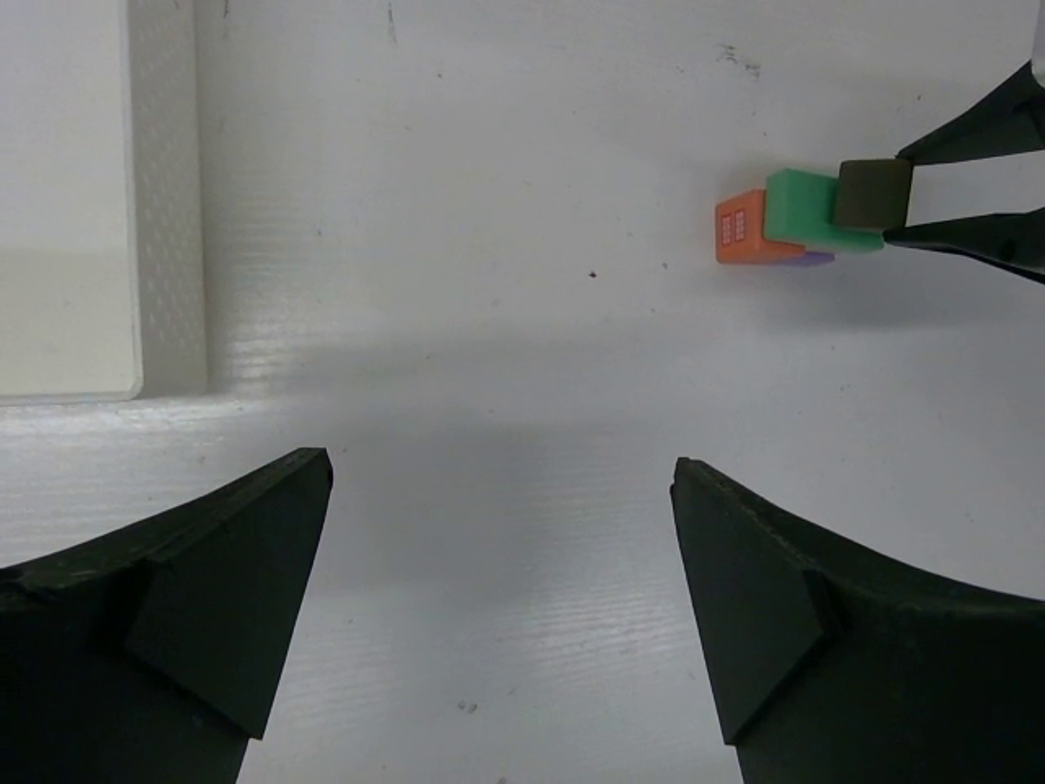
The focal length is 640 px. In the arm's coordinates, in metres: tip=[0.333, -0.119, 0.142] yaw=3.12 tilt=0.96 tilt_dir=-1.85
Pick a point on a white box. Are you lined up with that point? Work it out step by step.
White box: at (100, 134)
Spot straight below the gripper: (407, 446)
Gap right in the image ≈ -0.115 m
Gap up in the image ≈ 0.115 m
Image right, in the arm's axes = (cos(yaw), sin(yaw)) = (cos(3.12), sin(3.12)) = (-1.000, 0.022)
Image up, in the arm's axes = (-sin(yaw), cos(yaw)) = (-0.022, -1.000)
Move = gap right * image right + gap up * image up = -0.115 * (-1.000, 0.022) + 0.115 * (-0.022, -1.000) = (0.112, -0.118) m
Goal = tip + move = (0.333, -0.119) + (0.112, -0.118) = (0.445, -0.237) m
Distance to move = sqrt(0.112^2 + (-0.118)^2) = 0.163 m
Lined up (within 0.02 m)? 0.163 >= 0.02, so no
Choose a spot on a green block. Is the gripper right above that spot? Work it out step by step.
Green block: at (800, 196)
Spot straight below the gripper: (407, 446)
Gap right in the image ≈ 0.163 m
Gap up in the image ≈ 0.110 m
Image right, in the arm's axes = (cos(yaw), sin(yaw)) = (cos(3.12), sin(3.12)) = (-1.000, 0.022)
Image up, in the arm's axes = (-sin(yaw), cos(yaw)) = (-0.022, -1.000)
Move = gap right * image right + gap up * image up = 0.163 * (-1.000, 0.022) + 0.110 * (-0.022, -1.000) = (-0.165, -0.106) m
Goal = tip + move = (0.333, -0.119) + (-0.165, -0.106) = (0.168, -0.225) m
Distance to move = sqrt((-0.165)^2 + (-0.106)^2) = 0.196 m
Lined up (within 0.02 m)? 0.196 >= 0.02, so no
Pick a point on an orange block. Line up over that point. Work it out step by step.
Orange block: at (742, 244)
Spot straight below the gripper: (407, 446)
Gap right in the image ≈ 0.152 m
Gap up in the image ≈ 0.094 m
Image right, in the arm's axes = (cos(yaw), sin(yaw)) = (cos(3.12), sin(3.12)) = (-1.000, 0.022)
Image up, in the arm's axes = (-sin(yaw), cos(yaw)) = (-0.022, -1.000)
Move = gap right * image right + gap up * image up = 0.152 * (-1.000, 0.022) + 0.094 * (-0.022, -1.000) = (-0.154, -0.091) m
Goal = tip + move = (0.333, -0.119) + (-0.154, -0.091) = (0.179, -0.210) m
Distance to move = sqrt((-0.154)^2 + (-0.091)^2) = 0.179 m
Lined up before the move (within 0.02 m)? 0.179 >= 0.02, so no
